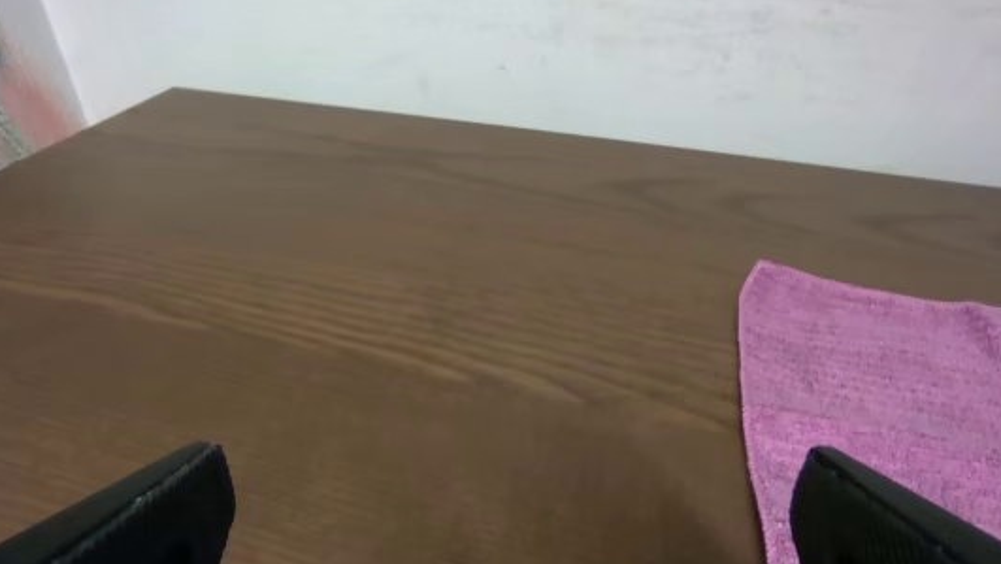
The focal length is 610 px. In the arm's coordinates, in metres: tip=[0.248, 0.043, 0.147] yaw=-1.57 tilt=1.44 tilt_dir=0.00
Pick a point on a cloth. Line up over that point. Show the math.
Cloth: pixel (920, 412)
Spot straight below the gripper: below the image
Offset right in the image ≈ 0.226 m
Offset up in the image ≈ 0.163 m
Image right, in the arm's axes = (cos(yaw), sin(yaw)) = (cos(-1.57), sin(-1.57)) = (0.001, -1.000)
Image up, in the arm's axes = (-sin(yaw), cos(yaw)) = (1.000, 0.001)
Move = offset right × image right + offset up × image up = 0.226 × (0.001, -1.000) + 0.163 × (1.000, 0.001) = (0.163, -0.226) m
Target = tip + move = (0.248, 0.043) + (0.163, -0.226) = (0.411, -0.183) m
Distance to move = √(0.163² + (-0.226)²) = 0.279 m
Lined up to begin with (within 0.02 m)? 0.279 ≥ 0.02, so no
